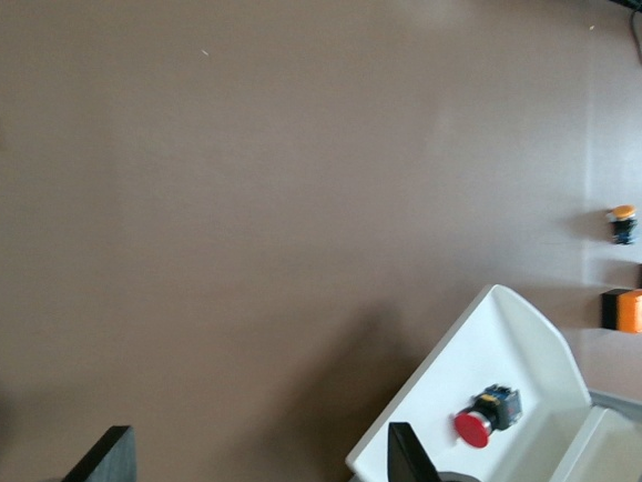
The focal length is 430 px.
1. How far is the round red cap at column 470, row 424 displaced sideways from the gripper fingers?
It comes to 19.6 cm right.
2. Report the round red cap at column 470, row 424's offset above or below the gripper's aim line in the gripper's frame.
It's 12.0 cm down in the gripper's frame.
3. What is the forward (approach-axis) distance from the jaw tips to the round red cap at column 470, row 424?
Estimated 26.8 cm.
